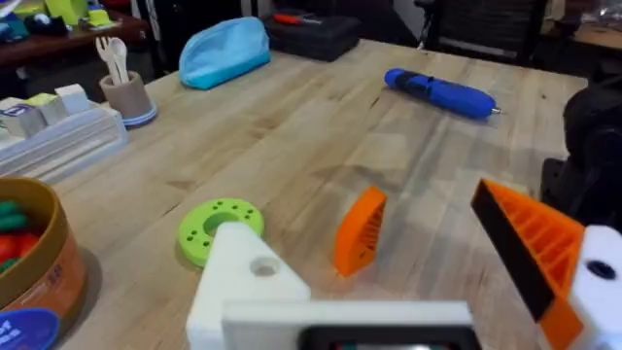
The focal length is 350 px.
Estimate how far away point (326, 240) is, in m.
0.383
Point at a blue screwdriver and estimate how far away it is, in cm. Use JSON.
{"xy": [452, 96], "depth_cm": 59.7}
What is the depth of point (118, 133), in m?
0.516
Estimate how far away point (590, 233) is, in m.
0.122
